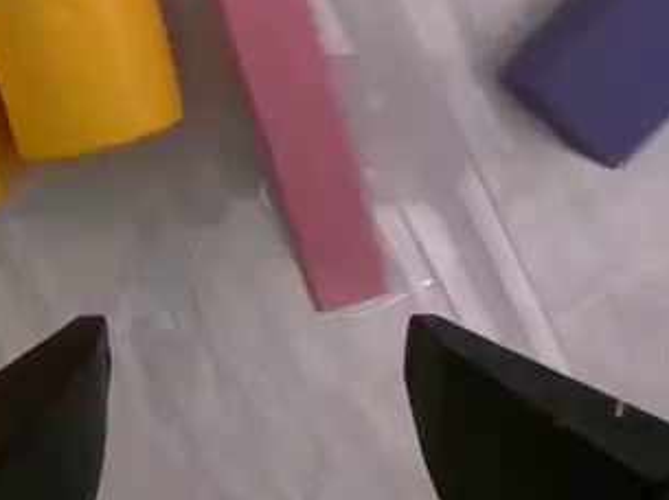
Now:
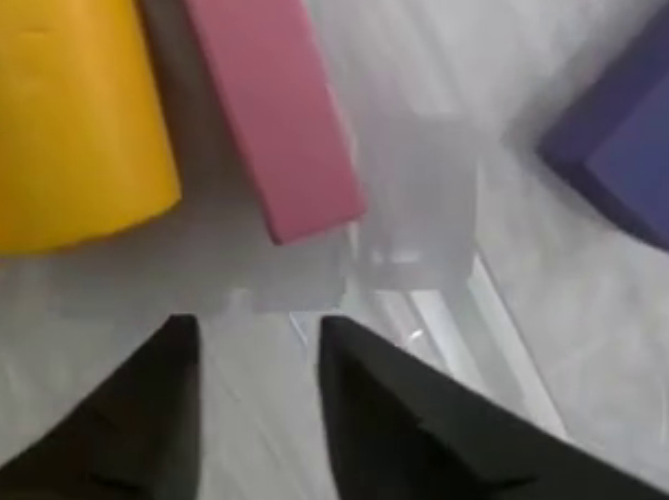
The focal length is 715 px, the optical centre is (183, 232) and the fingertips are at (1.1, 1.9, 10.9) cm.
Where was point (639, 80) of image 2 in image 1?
[586, 16]
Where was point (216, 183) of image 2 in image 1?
[213, 102]
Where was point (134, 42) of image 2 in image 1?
out of view
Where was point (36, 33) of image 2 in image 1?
out of view
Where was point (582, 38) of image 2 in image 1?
out of view
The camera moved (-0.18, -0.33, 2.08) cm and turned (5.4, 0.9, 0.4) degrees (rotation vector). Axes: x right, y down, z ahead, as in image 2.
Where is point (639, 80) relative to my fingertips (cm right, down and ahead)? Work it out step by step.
Match in image 1: (586, 16)
Lens distortion: small
Corrected for the turn = (586, 16) rotated by (-5.4, -0.9, -0.4) degrees = (561, 87)
Disparity in x = 561 - 639 = -78 px
Pixels from centre = 561 - 183 = 378 px
Depth = (focal length · move right - pixels from centre · move ahead) / disparity = (715 · (-0.18) - 378 · 2.08) / (-78) = (-128.7 - 786.24) / (-78) = -914.94 / (-78) = 11.7 cm
Right of the camera = (x - centre x) · depth / focal length = (639 - 183) · 11.7 / 715 = 7.5 cm
Down from the camera = (y - centre y) · depth / focal length = (80 - 232) · 11.7 / 715 = -2.5 cm
From the fingertips = (right, down, depth) - fingertips = (7.5, -2.5, 11.7) - (1.1, 1.9, 10.9) = (6.4, -4.4, 0.8) cm
Would the fingertips close on that exact spot? no
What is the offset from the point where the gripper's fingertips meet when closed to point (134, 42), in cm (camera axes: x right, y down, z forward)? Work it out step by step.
Match in image 1: out of view, so can't triangulate
Depth by eye ≈ 9.6 cm
Right of the camera = (x - centre x) · depth / focal length = (134 - 183) · 9.6 / 715 = -0.7 cm
Down from the camera = (y - centre y) · depth / focal length = (42 - 232) · 9.6 / 715 = -2.6 cm
From the fingertips = (right, down, depth) - fingertips = (-0.7, -2.6, 9.6) - (1.1, 1.9, 10.9) = (-1.8, -4.5, -1.3) cm
Would the fingertips close on that exact spot? no
